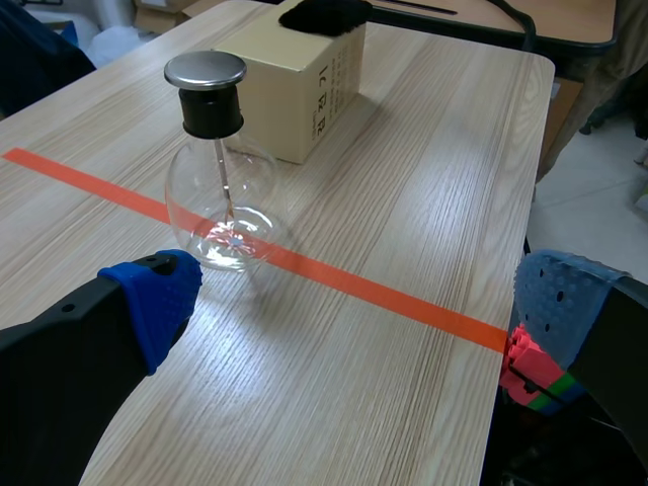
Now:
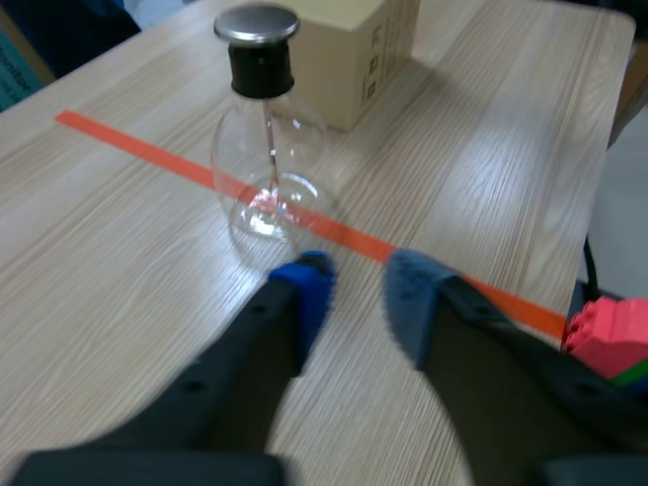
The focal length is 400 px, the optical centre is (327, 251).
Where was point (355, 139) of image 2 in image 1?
[308, 171]
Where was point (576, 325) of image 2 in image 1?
[515, 339]
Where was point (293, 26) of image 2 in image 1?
[240, 73]
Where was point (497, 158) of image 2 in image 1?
[440, 186]
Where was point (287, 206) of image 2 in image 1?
[242, 237]
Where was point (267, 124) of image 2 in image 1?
[220, 160]
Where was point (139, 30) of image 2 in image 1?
[93, 69]
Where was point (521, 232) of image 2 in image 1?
[464, 254]
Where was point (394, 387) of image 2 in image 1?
[350, 408]
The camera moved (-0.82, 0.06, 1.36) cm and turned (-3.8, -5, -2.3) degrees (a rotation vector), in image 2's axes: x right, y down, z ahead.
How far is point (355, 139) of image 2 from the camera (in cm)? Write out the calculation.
Match in image 1: (308, 171)
Lens distortion: small
Without the rotation = (308, 171) rotated by (3.8, 5, 2.3) degrees = (347, 143)
Disparity in x = 347 - 355 = -8 px, too small to triangulate
Depth ≈ 40.2 cm
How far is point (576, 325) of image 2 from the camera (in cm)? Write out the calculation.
Match in image 1: (515, 339)
Lens distortion: small
Without the rotation = (515, 339) rotated by (3.8, 5, 2.3) degrees = (553, 323)
Disparity in x = 553 - 576 = -23 px
Pixels from centre = 553 - 327 = 226 px
Depth = (focal length · move right - pixels from centre · move ahead) / disparity = (400 · (-0.82) - 226 · 1.36) / (-23) = (-328 - 307.36) / (-23) = -635.36 / (-23) = 27.6 cm
